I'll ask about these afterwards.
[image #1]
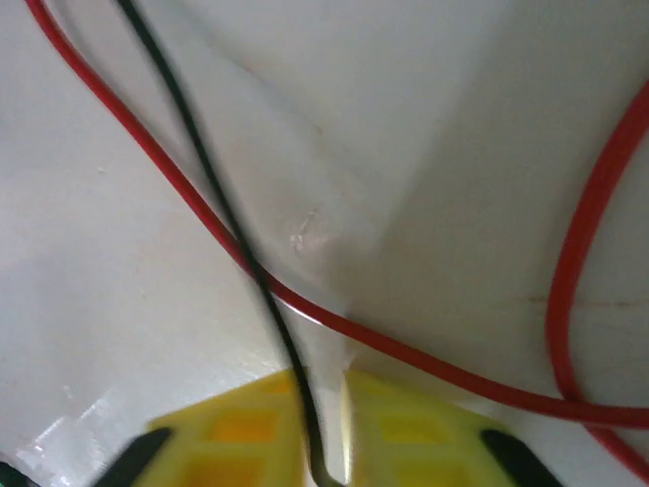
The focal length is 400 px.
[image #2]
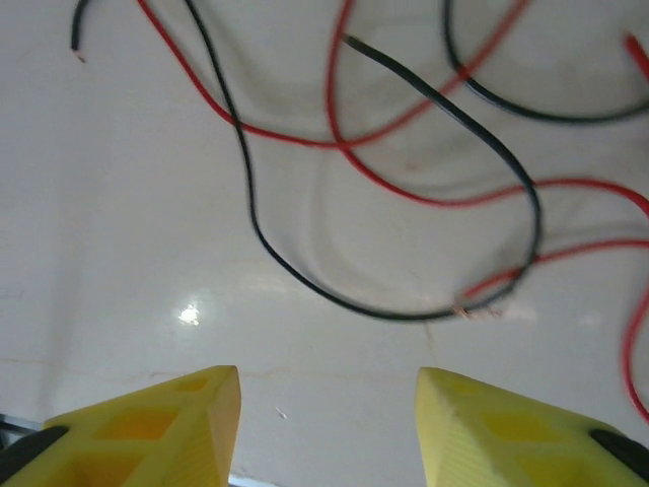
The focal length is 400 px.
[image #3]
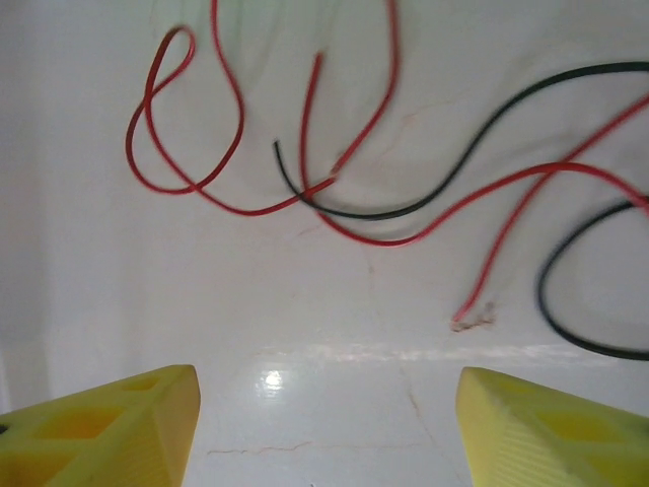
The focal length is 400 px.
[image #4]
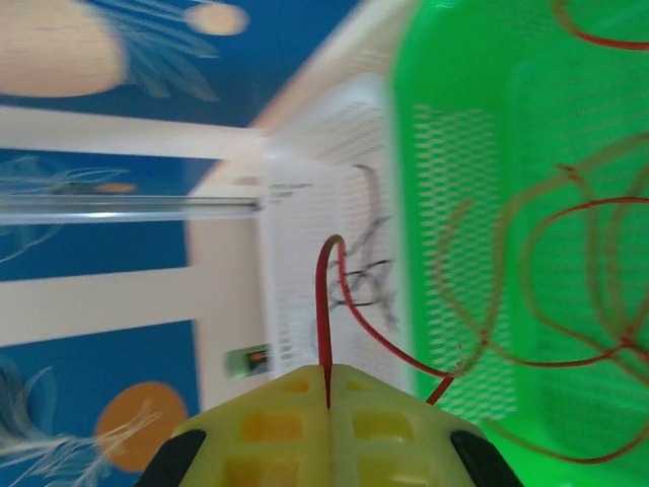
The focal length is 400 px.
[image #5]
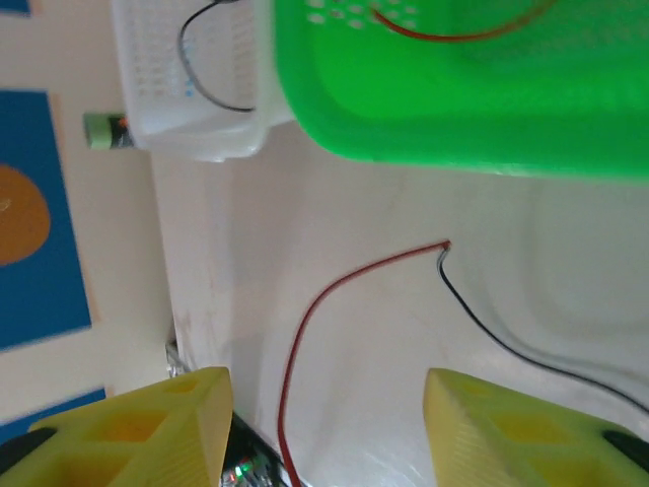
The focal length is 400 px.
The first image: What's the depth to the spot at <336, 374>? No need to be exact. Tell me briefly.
Maybe 91 mm.
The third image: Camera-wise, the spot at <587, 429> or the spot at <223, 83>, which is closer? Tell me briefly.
The spot at <587, 429> is the nearer one.
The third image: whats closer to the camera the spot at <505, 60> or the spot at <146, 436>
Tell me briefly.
The spot at <146, 436> is the nearer one.
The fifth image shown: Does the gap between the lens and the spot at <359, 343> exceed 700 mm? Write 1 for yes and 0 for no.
0
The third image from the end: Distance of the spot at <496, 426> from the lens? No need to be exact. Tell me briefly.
Somewhere near 74 mm.
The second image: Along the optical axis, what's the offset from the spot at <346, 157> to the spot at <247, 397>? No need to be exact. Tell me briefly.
About 56 mm further away.
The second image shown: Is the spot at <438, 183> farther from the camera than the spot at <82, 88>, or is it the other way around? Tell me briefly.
Looks like the spot at <82, 88>.
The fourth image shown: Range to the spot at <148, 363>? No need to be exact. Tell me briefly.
Looks like 769 mm.
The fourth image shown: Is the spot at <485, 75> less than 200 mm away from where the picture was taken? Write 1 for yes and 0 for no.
0
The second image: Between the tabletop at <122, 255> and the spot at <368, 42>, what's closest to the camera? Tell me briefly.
The nearer one is the spot at <368, 42>.
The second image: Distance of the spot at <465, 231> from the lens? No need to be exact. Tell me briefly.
Its depth is about 165 mm.
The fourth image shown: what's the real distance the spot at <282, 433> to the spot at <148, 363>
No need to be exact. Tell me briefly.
Around 795 mm.
